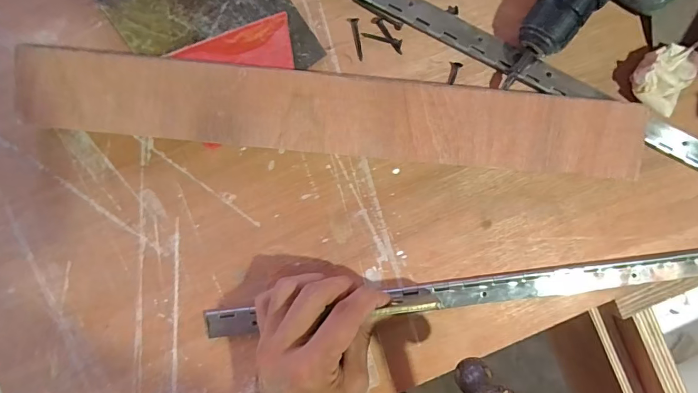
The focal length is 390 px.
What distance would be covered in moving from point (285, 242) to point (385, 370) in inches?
5.39

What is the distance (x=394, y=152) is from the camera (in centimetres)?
31.1

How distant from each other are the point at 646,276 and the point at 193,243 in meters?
0.383

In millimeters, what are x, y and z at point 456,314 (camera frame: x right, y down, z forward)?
(92, 100, 334)

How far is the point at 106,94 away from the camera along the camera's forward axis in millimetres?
297

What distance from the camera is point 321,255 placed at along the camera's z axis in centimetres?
33.0

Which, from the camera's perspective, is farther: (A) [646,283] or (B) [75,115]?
(A) [646,283]

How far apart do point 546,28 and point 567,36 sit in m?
0.016

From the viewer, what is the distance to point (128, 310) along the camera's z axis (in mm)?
328

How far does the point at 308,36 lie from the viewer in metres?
0.320

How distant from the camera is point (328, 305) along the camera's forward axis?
284mm

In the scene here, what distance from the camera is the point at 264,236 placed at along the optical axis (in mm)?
329

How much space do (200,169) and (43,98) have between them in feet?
0.403

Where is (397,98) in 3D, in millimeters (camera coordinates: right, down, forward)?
(37, -76, 304)

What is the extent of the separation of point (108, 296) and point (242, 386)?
13.4 cm

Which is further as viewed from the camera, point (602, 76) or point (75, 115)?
point (602, 76)

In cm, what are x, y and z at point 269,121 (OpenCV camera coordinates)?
(-6.1, -5.8, 30.3)

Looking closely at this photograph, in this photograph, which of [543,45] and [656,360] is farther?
[656,360]

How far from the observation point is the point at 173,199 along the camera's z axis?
32.6 centimetres

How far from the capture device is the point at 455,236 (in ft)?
1.089

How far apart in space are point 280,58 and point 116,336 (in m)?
0.266
